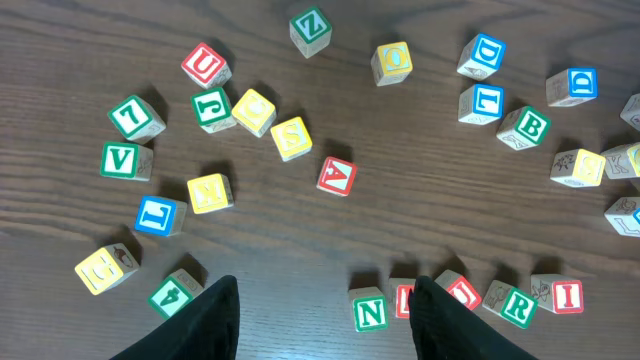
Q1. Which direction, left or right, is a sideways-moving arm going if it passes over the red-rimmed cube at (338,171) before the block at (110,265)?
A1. left

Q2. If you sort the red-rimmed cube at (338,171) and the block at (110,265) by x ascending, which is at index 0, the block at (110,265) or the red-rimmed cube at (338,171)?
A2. the block

